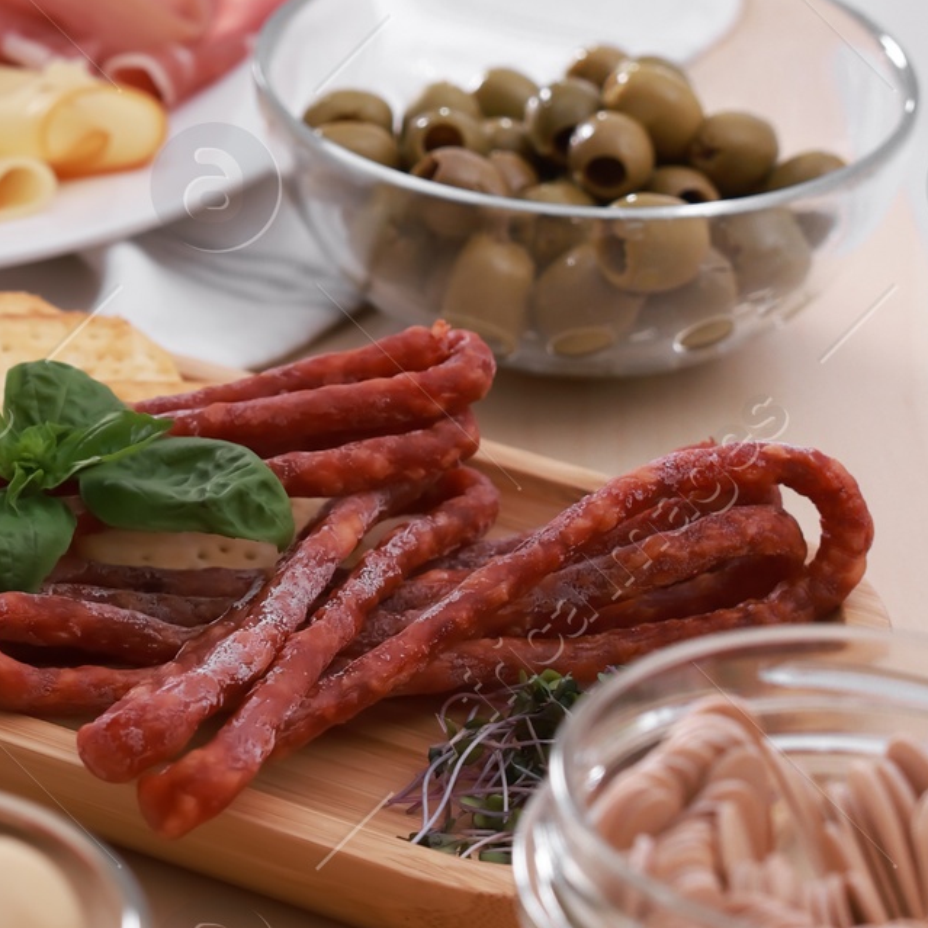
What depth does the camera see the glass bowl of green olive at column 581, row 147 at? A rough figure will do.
1.16 m from the camera.

